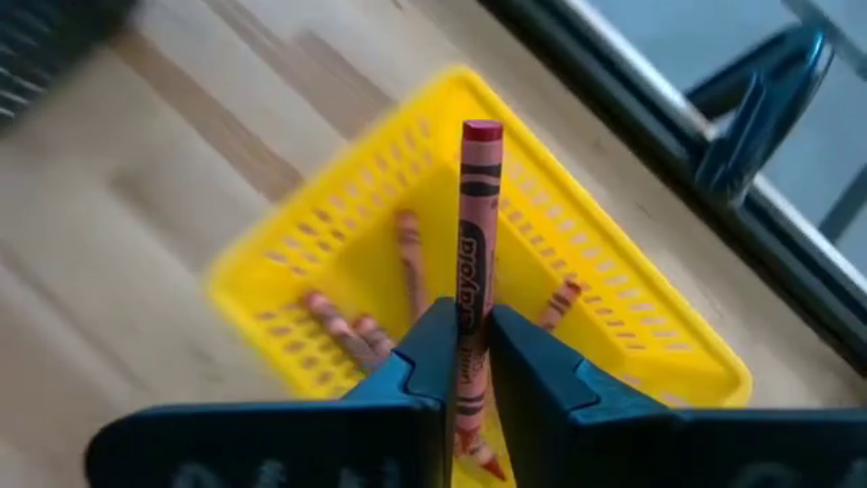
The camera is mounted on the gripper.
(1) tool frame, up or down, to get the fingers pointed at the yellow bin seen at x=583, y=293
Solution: down
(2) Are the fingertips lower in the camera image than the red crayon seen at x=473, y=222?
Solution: Yes
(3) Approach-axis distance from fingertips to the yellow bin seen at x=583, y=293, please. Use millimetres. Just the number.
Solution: 77
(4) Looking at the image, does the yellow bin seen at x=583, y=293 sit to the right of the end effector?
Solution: Yes
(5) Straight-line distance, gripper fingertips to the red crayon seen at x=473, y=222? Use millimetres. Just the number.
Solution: 30
